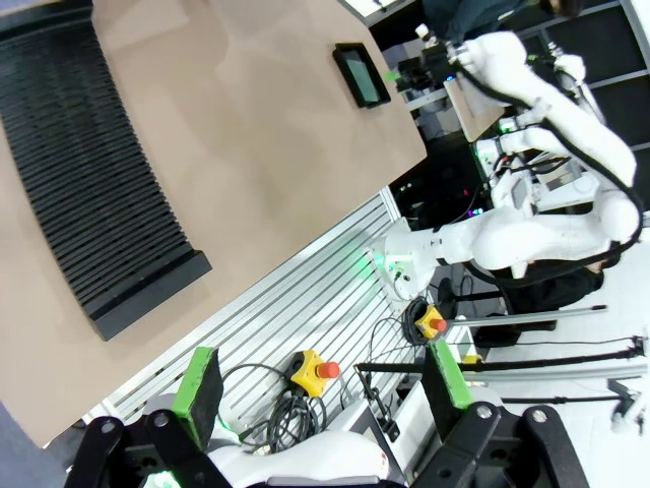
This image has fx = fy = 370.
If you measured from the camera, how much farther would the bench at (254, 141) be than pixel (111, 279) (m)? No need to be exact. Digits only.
0.23
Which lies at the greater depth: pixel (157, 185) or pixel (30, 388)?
pixel (157, 185)
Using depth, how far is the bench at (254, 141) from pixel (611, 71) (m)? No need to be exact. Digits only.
4.70
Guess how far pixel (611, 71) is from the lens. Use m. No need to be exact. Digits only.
3.04
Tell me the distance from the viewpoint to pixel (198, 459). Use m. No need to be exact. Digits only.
0.08
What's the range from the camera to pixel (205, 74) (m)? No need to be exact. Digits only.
0.58
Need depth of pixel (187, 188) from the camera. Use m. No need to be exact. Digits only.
0.53
